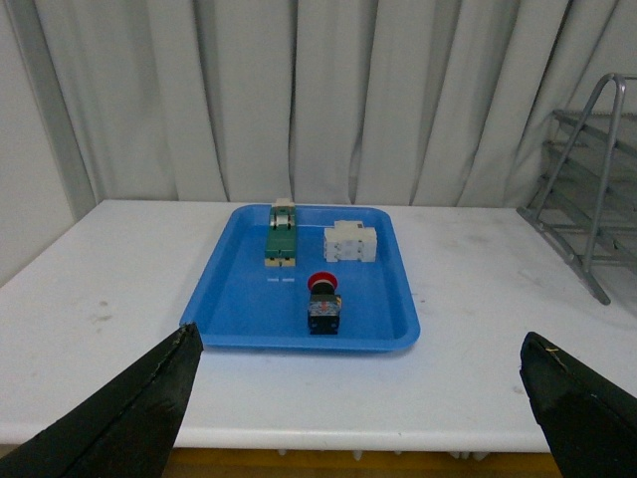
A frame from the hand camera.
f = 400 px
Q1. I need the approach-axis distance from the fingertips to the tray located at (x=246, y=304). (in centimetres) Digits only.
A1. 33.1

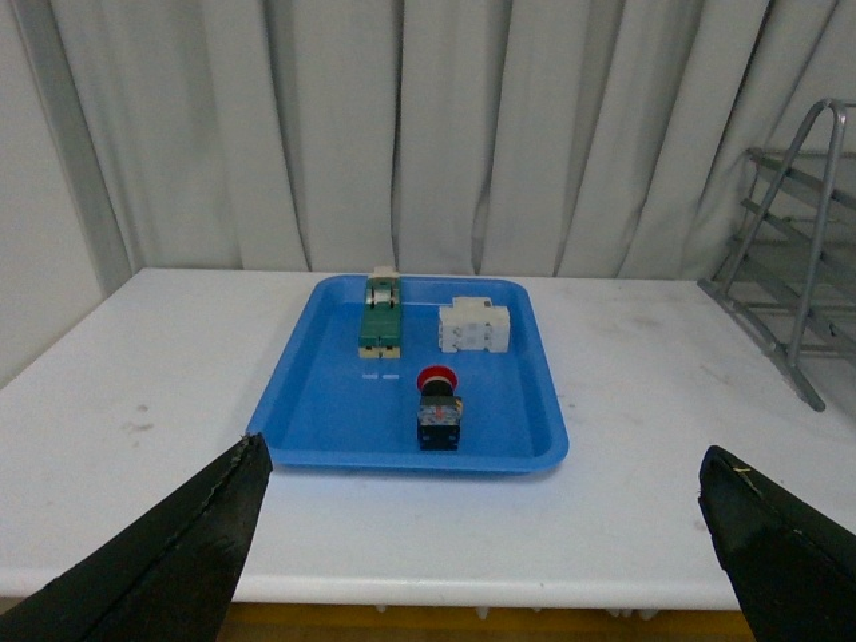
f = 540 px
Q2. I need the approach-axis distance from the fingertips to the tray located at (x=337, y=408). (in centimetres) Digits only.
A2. 33.1

